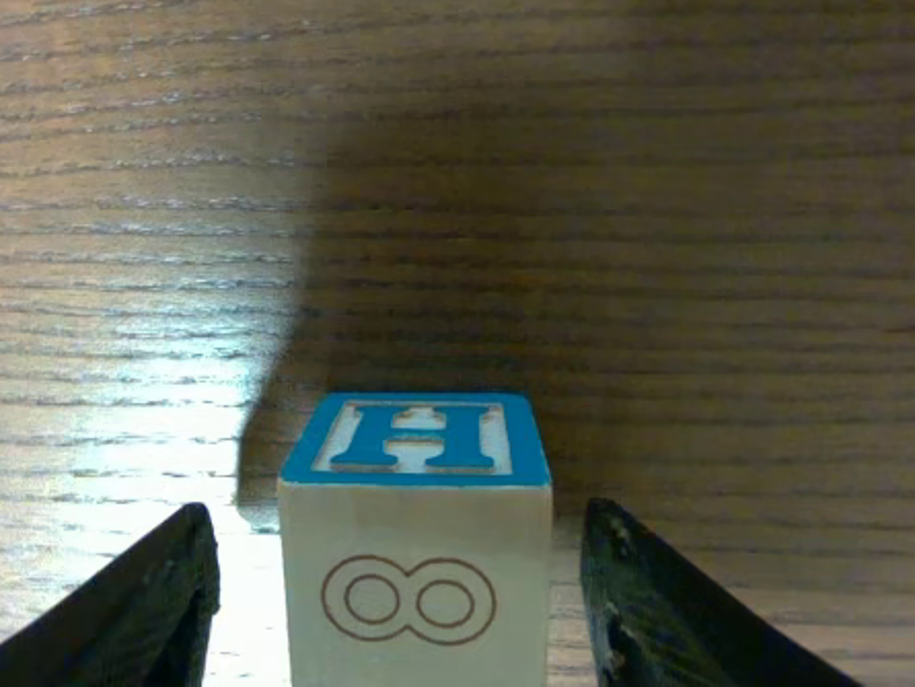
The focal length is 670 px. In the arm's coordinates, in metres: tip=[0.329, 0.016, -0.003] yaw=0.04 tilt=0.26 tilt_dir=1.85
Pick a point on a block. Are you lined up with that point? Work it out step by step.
Block: at (414, 480)
Going straight down, the gripper lands at: (385, 558)
Error right in the picture ≈ 0.005 m
Error up in the picture ≈ 0.021 m
Picture right, in the arm's axes = (cos(yaw), sin(yaw)) = (cos(0.04), sin(0.04)) = (0.999, 0.040)
Picture up, in the arm's axes = (-sin(yaw), cos(yaw)) = (-0.040, 0.999)
Move = error right · picture right + error up · picture up = 0.005 · (0.999, 0.040) + 0.021 · (-0.040, 0.999) = (0.004, 0.021) m
New position = tip + move = (0.329, 0.016) + (0.004, 0.021) = (0.333, 0.037) m
Distance to move = √(0.004² + 0.021²) = 0.021 m
Lined up (within 0.02 m)? 0.021 ≥ 0.02, so no
